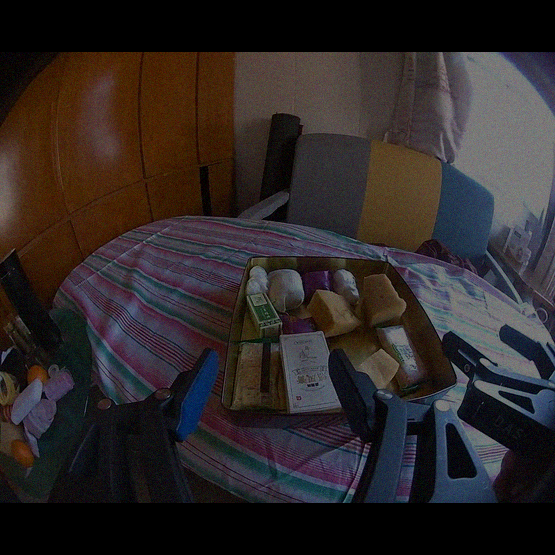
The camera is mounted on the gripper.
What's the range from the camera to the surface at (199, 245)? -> approx. 53.1 centimetres
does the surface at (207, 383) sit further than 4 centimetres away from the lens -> yep
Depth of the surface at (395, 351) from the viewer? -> approx. 24.2 centimetres
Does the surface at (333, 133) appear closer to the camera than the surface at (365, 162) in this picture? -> nope
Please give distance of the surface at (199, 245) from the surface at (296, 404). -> approx. 47.5 centimetres
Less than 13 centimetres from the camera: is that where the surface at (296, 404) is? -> nope
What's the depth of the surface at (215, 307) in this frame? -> approx. 35.4 centimetres
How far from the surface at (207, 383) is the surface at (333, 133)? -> approx. 135.8 centimetres
